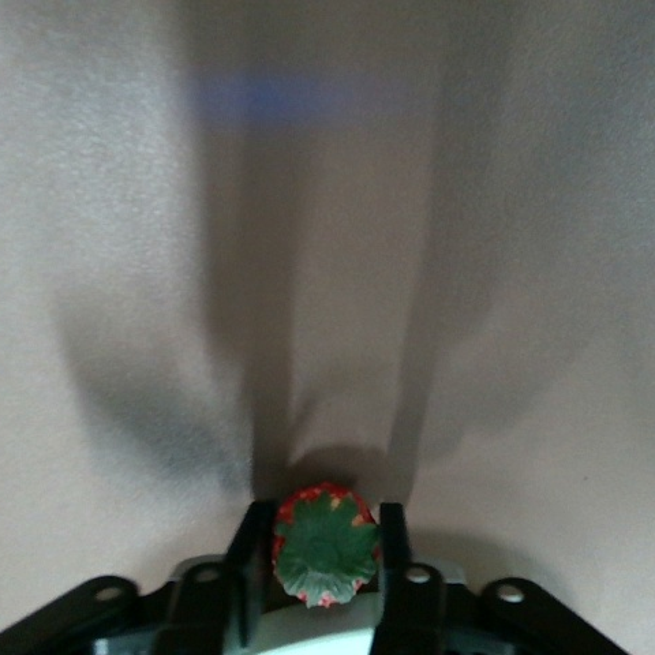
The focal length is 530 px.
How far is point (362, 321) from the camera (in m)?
0.137
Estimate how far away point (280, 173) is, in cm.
11.7
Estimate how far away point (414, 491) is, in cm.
16.8
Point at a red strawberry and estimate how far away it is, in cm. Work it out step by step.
Pixel: (324, 551)
Edges: (325, 482), (325, 606)
Apparent size = 606 - 482 = 124 px
Physical size ≈ 3.3 cm
Depth = focal length × physical size / apparent size = 530 × 3.3 / 124 = 14.1 cm
